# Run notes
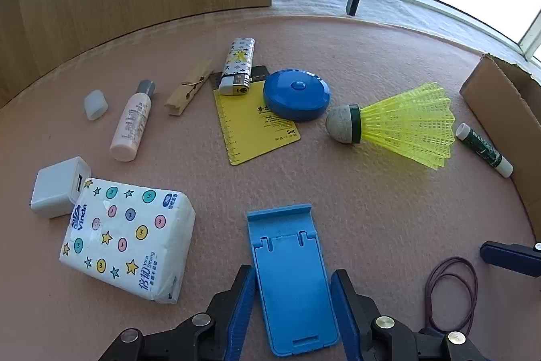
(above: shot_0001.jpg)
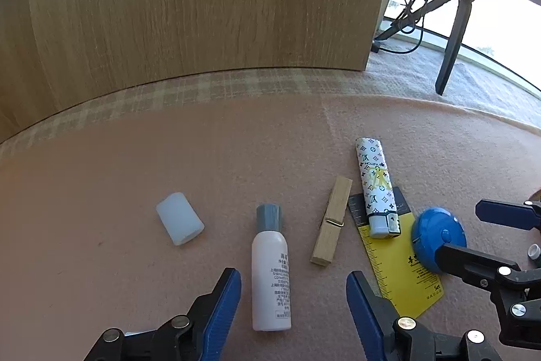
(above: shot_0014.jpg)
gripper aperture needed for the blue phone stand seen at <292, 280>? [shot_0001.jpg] The estimated width of the blue phone stand seen at <292, 280> is 1.4 in.
